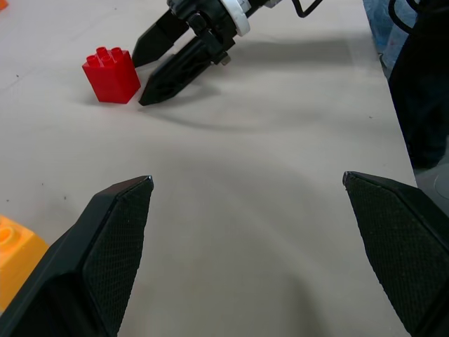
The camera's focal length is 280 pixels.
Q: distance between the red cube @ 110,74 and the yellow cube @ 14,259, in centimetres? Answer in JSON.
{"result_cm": 17.4}

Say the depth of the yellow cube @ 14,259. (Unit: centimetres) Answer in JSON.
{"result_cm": 12.3}

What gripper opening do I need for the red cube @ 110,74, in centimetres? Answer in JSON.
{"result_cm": 4.3}

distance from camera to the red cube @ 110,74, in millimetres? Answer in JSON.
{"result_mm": 243}

